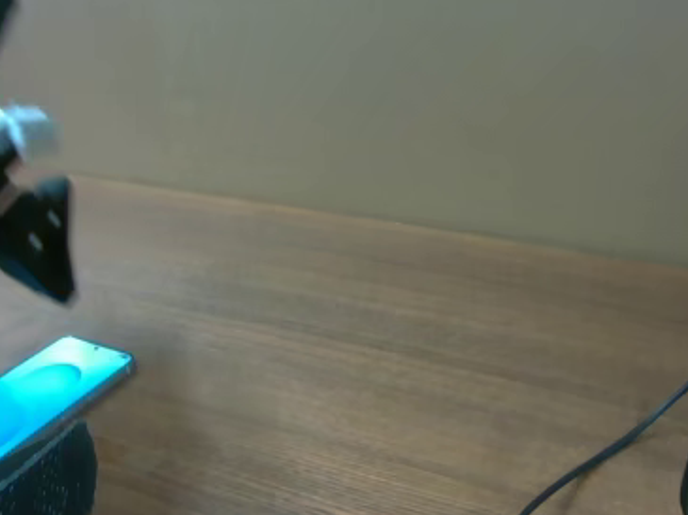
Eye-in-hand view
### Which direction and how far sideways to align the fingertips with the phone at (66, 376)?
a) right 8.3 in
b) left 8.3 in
b)

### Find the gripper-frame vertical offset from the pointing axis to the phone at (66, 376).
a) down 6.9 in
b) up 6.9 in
a)

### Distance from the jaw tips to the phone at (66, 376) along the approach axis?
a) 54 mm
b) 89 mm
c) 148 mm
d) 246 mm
d)

